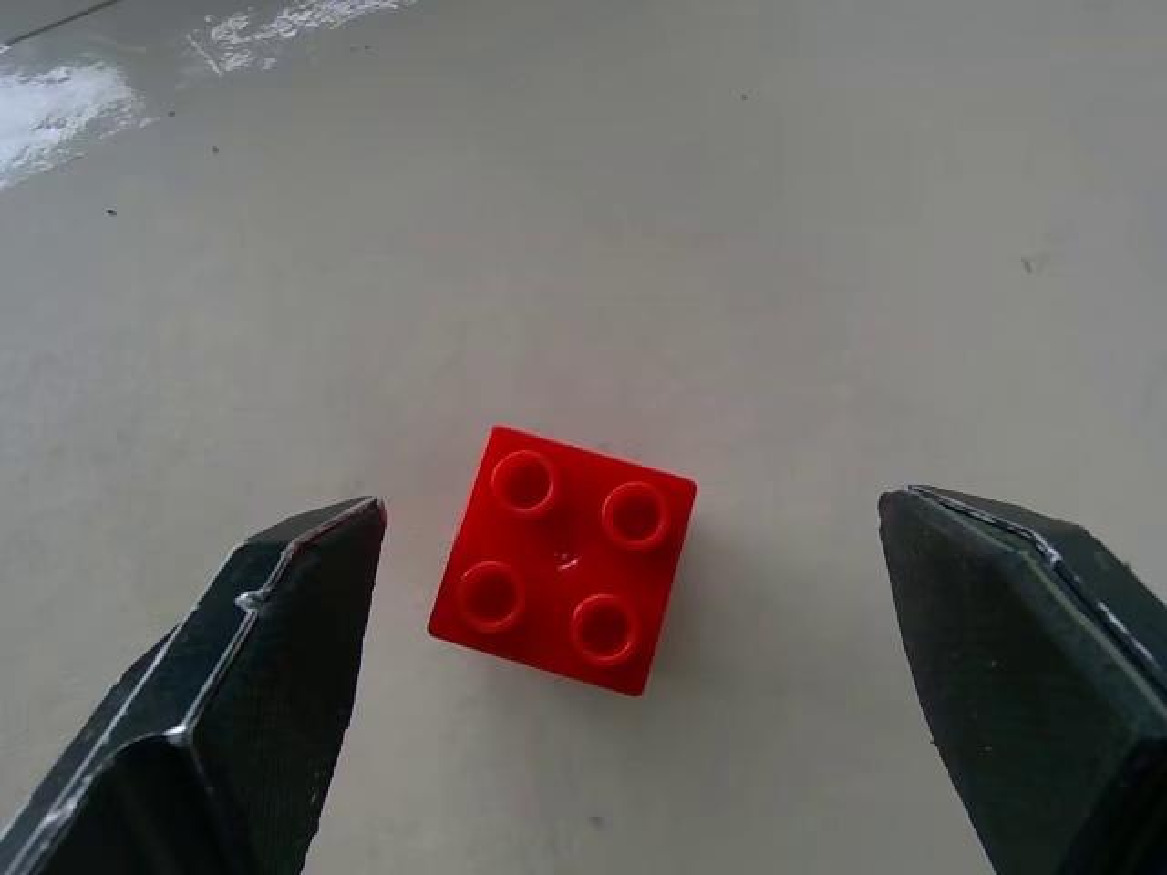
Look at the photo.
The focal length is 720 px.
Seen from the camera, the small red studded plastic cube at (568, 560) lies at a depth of 10.4 cm.
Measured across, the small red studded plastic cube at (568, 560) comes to 3.2 cm.
